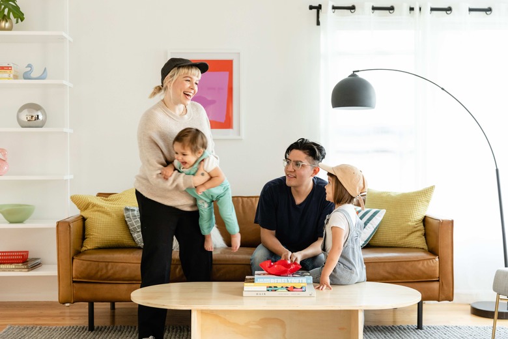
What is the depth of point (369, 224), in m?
3.479
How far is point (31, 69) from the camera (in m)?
3.910
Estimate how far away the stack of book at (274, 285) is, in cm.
225.8
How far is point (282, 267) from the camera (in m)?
2.436
